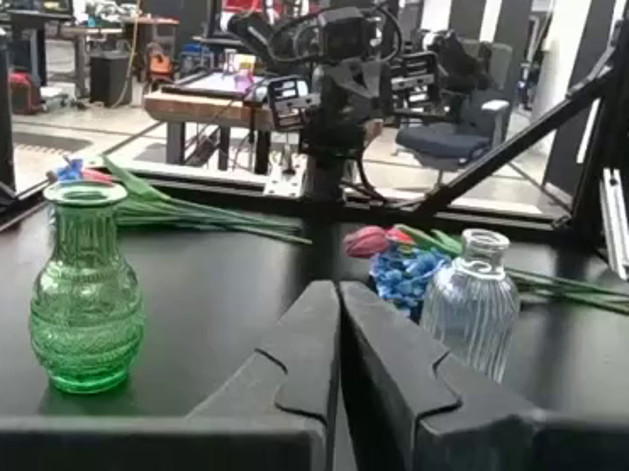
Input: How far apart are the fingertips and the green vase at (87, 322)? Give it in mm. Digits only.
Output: 278
